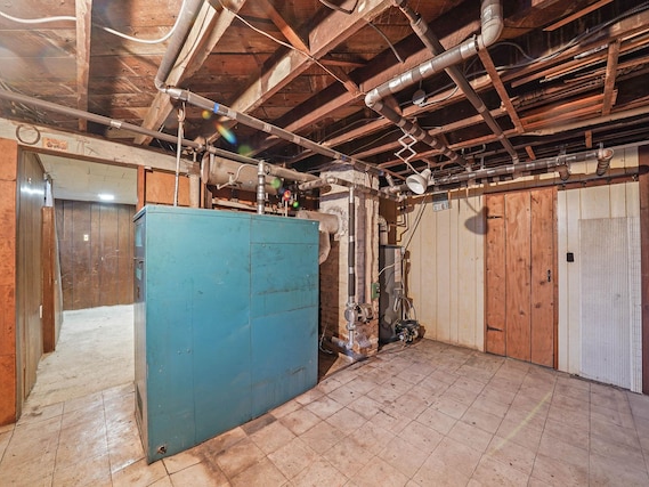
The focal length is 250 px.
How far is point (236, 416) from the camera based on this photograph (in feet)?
6.72

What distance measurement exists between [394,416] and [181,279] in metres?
2.01

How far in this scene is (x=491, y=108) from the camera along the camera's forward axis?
2.02 metres

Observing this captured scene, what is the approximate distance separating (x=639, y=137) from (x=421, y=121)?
7.37ft

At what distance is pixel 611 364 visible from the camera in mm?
2466

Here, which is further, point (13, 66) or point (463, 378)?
point (463, 378)

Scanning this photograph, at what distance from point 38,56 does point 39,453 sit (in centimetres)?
266

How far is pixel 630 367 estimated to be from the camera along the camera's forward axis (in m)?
2.36

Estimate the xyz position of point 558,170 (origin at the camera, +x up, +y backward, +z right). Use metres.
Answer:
(0.78, -2.51, 2.51)

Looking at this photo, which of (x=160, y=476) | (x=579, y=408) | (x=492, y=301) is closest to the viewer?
(x=160, y=476)

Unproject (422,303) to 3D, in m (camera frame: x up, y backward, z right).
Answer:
(-0.99, -3.98, 1.62)

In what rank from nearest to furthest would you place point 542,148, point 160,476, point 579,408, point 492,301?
1. point 160,476
2. point 579,408
3. point 542,148
4. point 492,301

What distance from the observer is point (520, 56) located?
1441 mm

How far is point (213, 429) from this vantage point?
6.38ft

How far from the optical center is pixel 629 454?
160 centimetres

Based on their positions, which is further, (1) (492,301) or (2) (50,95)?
(1) (492,301)

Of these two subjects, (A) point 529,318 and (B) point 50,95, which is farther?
(A) point 529,318

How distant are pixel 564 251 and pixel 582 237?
0.73 feet

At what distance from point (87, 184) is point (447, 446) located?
616cm

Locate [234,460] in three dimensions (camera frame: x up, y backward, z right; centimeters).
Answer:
(-145, -172, -59)

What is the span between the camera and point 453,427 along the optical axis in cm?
194

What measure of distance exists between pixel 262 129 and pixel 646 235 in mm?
3851

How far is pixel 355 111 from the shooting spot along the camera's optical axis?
222cm
